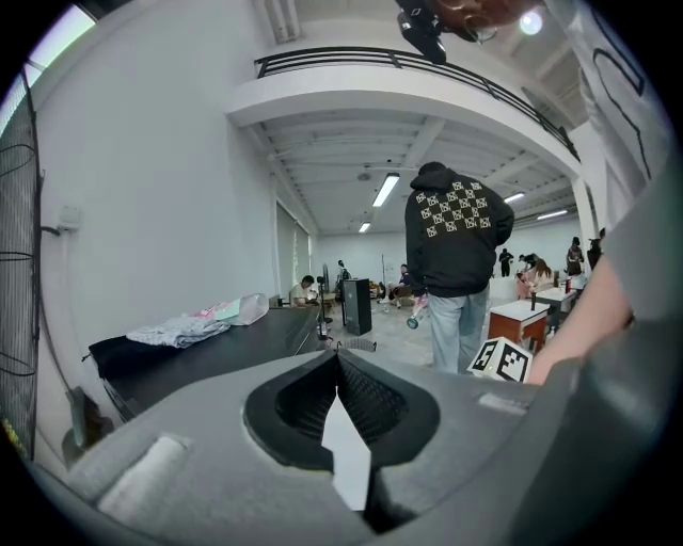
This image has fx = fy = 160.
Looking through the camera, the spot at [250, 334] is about 0.39m away.
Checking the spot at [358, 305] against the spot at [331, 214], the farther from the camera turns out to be the spot at [331, 214].
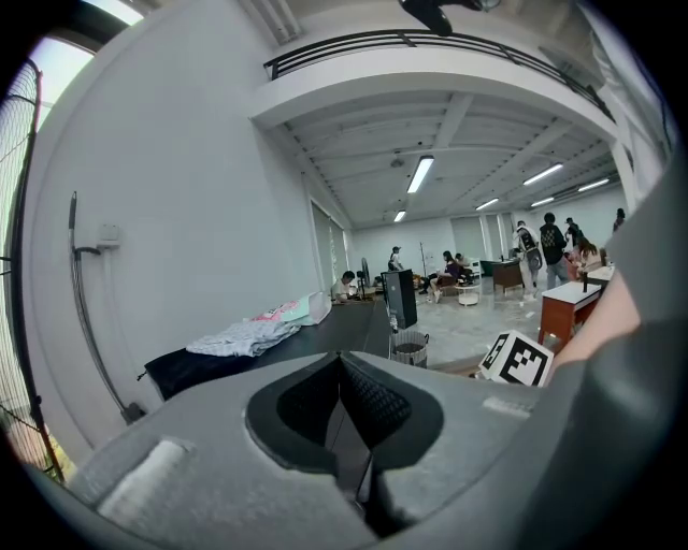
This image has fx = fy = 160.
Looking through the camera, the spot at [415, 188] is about 2.70m away.
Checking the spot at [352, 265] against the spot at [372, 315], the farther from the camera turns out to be the spot at [352, 265].
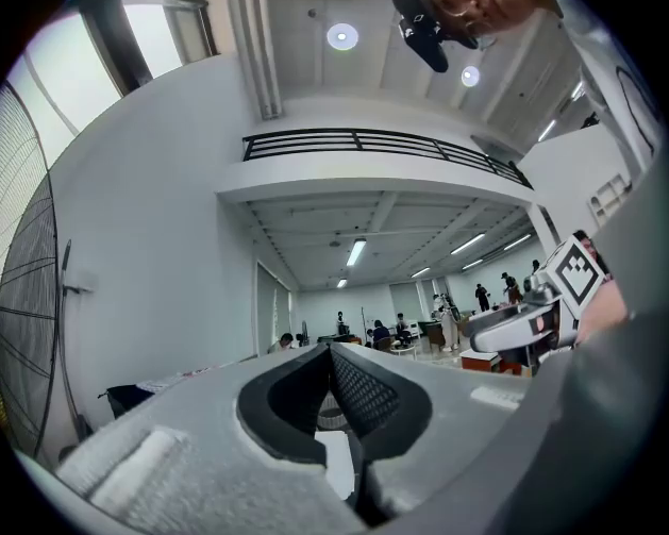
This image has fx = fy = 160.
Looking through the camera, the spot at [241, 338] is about 1.65m away.
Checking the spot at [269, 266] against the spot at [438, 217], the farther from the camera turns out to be the spot at [269, 266].
